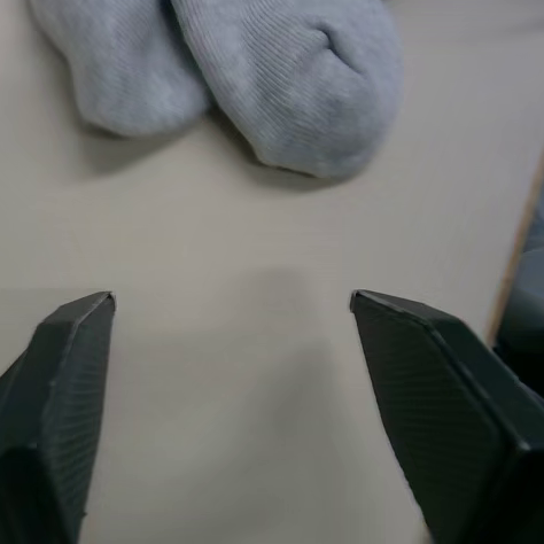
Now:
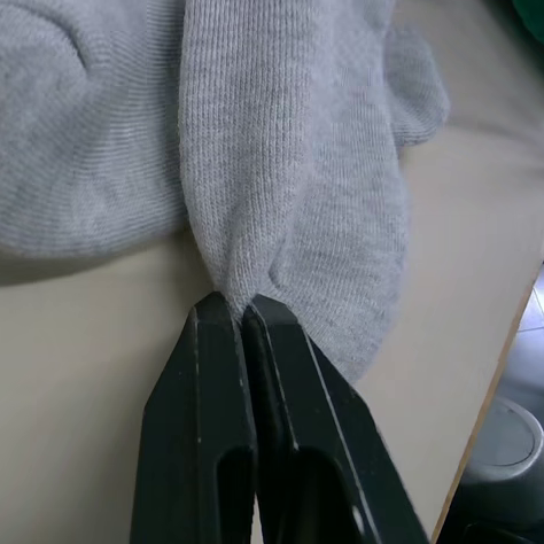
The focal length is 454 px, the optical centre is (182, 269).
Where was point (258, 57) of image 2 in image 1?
out of view
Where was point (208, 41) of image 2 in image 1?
out of view
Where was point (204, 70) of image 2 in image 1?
out of view
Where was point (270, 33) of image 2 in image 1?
out of view
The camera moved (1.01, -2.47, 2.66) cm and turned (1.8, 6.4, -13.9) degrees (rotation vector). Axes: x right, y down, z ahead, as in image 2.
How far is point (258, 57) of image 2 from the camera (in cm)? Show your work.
In image 1: out of view, so can't triangulate
Estimated depth ≈ 9.5 cm
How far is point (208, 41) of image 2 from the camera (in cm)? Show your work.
In image 1: out of view, so can't triangulate
Estimated depth ≈ 9.5 cm
